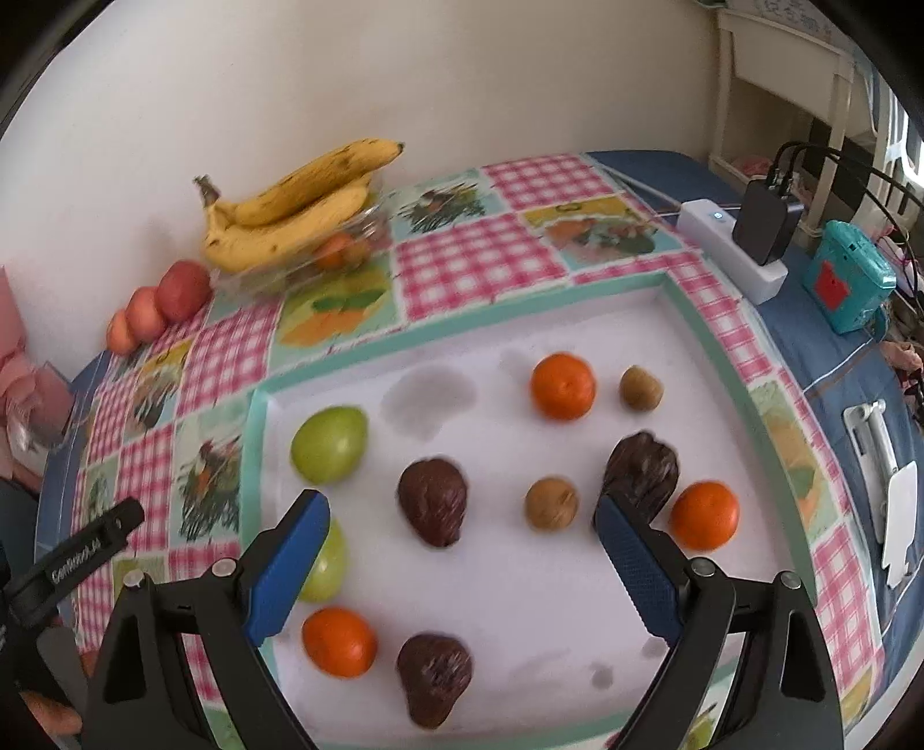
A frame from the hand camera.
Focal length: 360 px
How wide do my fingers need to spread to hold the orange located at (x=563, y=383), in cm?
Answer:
3.4 cm, roughly.
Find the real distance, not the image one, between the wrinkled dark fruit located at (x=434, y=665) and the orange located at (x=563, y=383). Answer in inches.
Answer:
Somewhere around 5.6 in.
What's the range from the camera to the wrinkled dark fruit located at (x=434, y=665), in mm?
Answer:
Maybe 114 mm.
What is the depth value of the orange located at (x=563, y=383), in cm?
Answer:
Roughly 16.8 cm from the viewpoint.
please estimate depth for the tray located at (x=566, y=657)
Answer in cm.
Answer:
Estimated at 12.8 cm.
